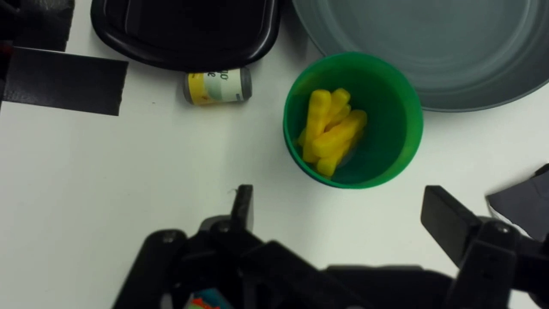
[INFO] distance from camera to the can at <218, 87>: 25.0cm
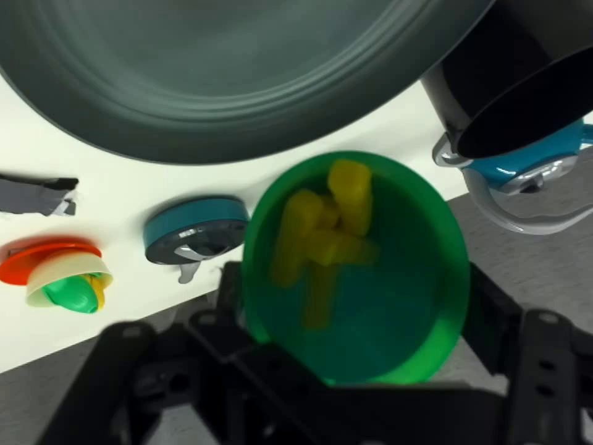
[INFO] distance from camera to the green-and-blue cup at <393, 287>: 17.9cm
